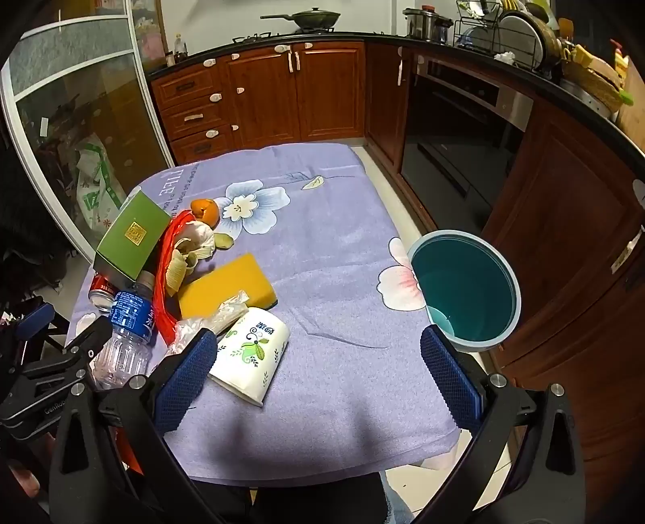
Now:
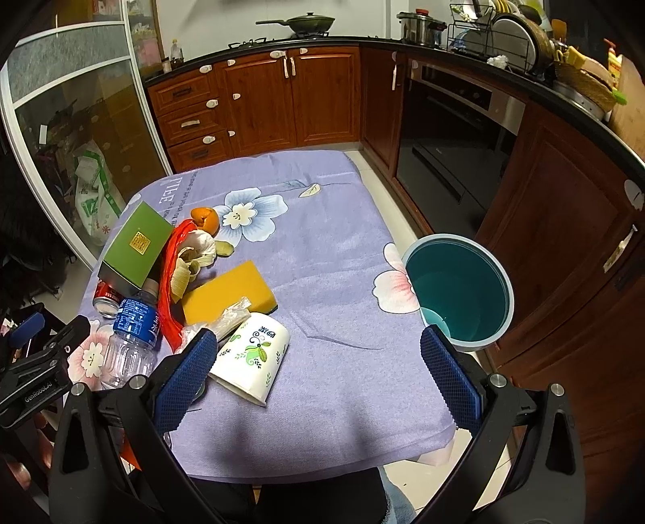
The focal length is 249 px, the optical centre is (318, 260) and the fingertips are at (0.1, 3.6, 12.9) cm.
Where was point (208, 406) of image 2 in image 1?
[203, 404]
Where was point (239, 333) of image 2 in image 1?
[236, 329]
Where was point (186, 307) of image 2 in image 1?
[182, 301]
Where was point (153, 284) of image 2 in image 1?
[149, 276]
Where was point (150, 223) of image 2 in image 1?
[146, 213]
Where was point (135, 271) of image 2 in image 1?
[129, 263]
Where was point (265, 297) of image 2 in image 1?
[265, 291]
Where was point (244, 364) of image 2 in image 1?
[240, 362]
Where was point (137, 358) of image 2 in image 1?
[131, 353]
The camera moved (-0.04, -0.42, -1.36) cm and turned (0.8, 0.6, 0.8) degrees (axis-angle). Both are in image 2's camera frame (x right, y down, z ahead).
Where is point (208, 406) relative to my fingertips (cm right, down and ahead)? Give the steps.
In image 1: (203, 404)
Lens distortion: too large to triangulate
Depth ≈ 22.2 cm
Right of the camera ≈ -12.3 cm
Down from the camera ≈ 16.4 cm
Offset = (right, down, depth) - fingertips = (-12.3, 16.4, 22.2) - (0.1, 3.6, 12.9) = (-12.4, 12.8, 9.3) cm
Between the fingers? no
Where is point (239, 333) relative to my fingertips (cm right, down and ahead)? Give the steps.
In image 1: (236, 329)
Lens distortion: small
With the camera's turn undone = (236, 329) rotated by (-0.8, -0.6, -0.8) degrees = (234, 334)
Shift in x = 234 - 239 = -5 px, too small to triangulate
Depth ≈ 22.3 cm
Right of the camera ≈ -7.6 cm
Down from the camera ≈ 7.1 cm
Offset = (right, down, depth) - fingertips = (-7.6, 7.1, 22.3) - (0.1, 3.6, 12.9) = (-7.7, 3.5, 9.4) cm
Between the fingers? no
